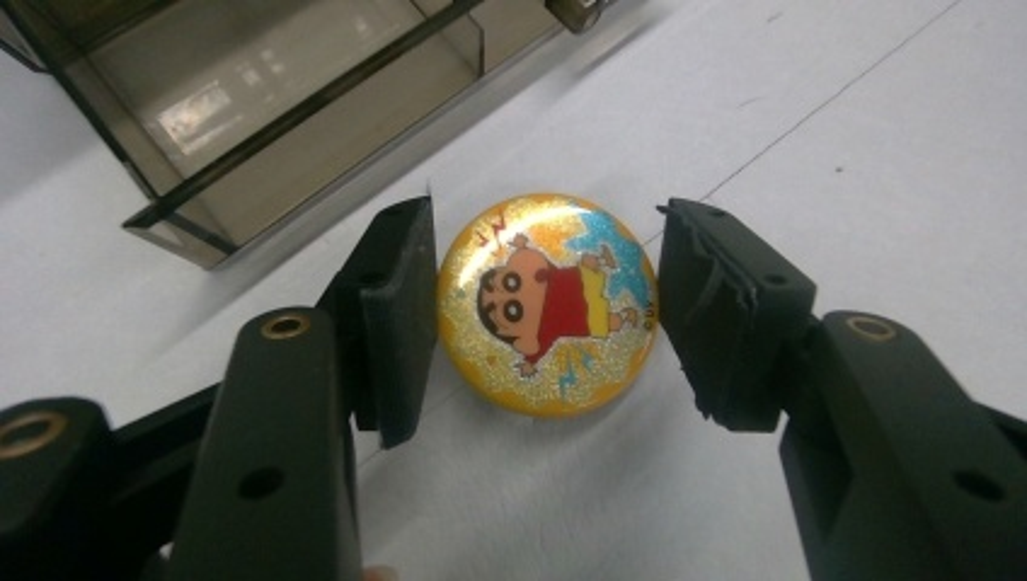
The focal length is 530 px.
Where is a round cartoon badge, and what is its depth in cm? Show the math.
Location: (546, 279)
Edge pixels: (547, 194), (547, 415)
Span in the image = 415 - 194 = 221 px
Real span ≈ 4.1 cm
Distance = focal length · real span / span in the image = 530 · 4.1 / 221 = 9.8 cm
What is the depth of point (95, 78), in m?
0.12
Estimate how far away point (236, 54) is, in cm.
13.1
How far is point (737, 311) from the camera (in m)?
0.08
